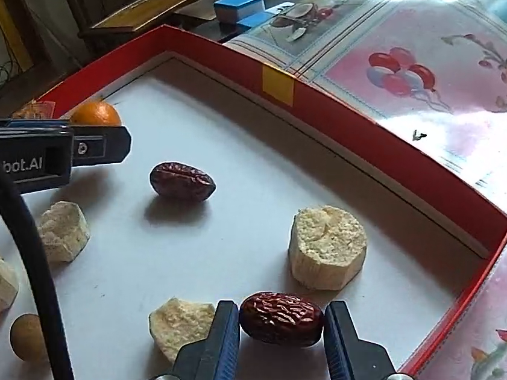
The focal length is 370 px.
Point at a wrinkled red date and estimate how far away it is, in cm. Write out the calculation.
Pixel: (273, 318)
Endpoints: (277, 343), (284, 293)
Span in pixels = √((284 - 277)² + (343 - 293)²) = 50 px
Actual span ≈ 1.7 cm
Distance = focal length · actual span / span in pixels = 370 · 1.7 / 50 = 12.6 cm
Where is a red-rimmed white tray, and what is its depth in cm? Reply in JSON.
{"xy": [280, 147], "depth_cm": 18.9}
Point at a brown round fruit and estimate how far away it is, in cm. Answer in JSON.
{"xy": [29, 348], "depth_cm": 11.6}
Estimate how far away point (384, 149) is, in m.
0.155
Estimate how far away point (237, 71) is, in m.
0.211
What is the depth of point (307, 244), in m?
0.132
